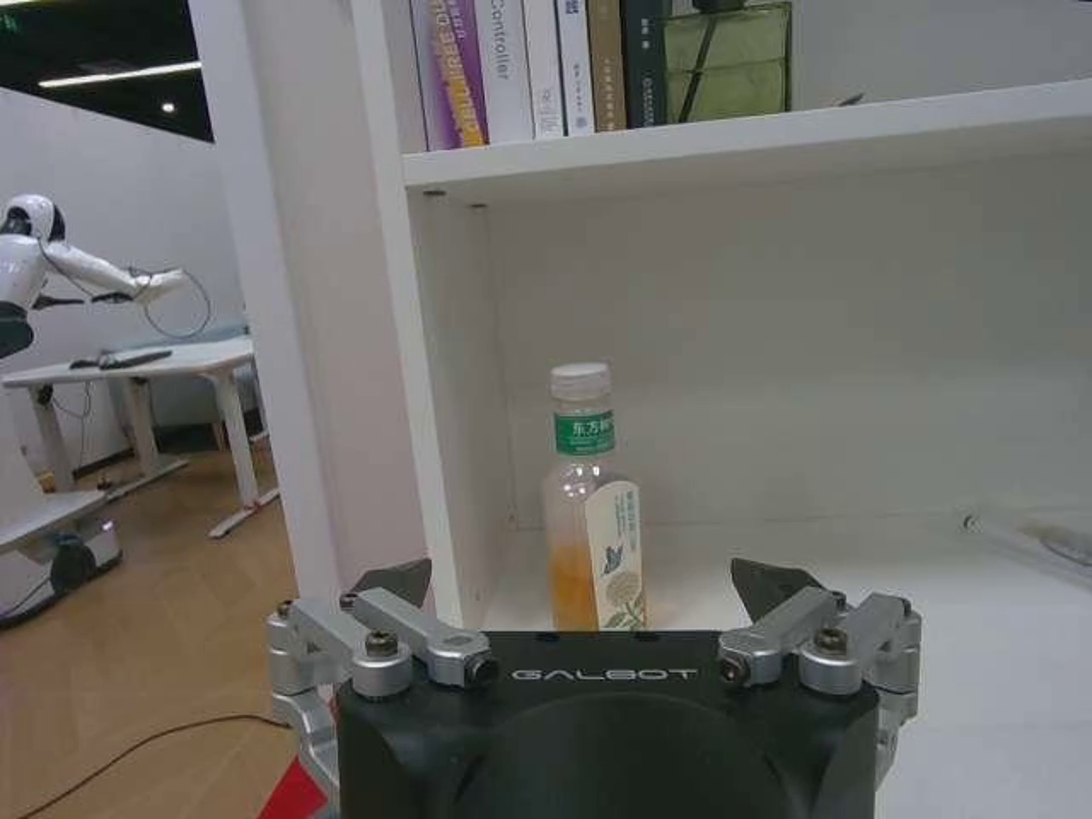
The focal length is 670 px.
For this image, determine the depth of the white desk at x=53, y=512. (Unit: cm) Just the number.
233.3

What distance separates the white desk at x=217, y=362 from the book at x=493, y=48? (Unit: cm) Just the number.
273.3

